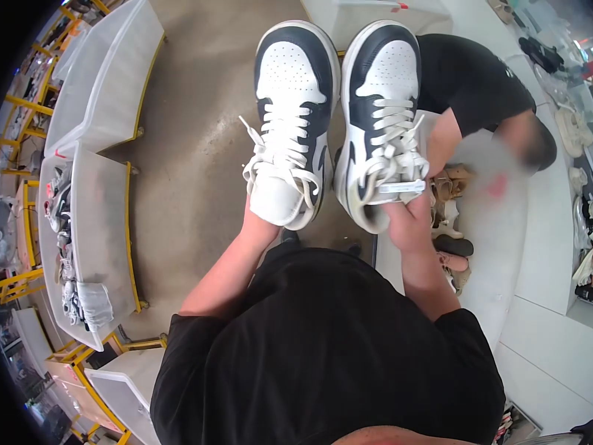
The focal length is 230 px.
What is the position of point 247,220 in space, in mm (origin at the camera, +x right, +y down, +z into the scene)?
(-74, -3, 342)

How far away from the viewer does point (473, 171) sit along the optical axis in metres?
1.066

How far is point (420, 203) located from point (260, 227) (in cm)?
22.7

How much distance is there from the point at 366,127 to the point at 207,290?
0.359 meters

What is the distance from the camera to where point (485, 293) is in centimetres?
103.1

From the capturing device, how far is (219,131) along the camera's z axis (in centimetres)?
155.9

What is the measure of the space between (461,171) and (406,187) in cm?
140.5

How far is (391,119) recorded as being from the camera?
0.198 metres

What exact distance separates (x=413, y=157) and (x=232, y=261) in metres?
0.300

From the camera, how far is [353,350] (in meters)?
0.226

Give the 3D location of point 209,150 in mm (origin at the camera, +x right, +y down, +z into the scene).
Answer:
(-671, -543, 1575)

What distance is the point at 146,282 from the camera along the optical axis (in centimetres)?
169.5

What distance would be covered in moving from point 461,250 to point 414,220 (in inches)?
52.71

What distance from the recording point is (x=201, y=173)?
62.38 inches

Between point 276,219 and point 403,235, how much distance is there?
0.161 meters

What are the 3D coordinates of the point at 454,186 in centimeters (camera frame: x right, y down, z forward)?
(102.9, -25.2, 122.0)

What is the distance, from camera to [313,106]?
0.667ft

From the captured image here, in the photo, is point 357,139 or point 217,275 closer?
point 357,139

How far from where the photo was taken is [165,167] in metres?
1.680
